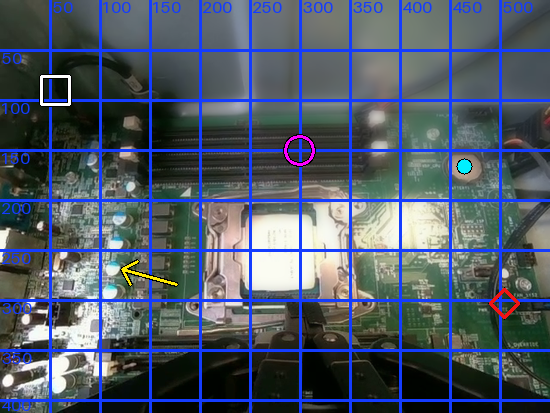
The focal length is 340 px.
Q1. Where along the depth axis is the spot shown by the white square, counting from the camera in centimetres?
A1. 19.6

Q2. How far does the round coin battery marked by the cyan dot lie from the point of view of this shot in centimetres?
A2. 20.5

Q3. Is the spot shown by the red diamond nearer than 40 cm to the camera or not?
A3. Yes.

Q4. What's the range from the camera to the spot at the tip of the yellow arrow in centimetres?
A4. 19.1

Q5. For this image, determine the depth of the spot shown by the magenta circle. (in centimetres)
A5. 21.4

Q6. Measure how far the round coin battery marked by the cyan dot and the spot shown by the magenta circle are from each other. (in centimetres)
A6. 10.1

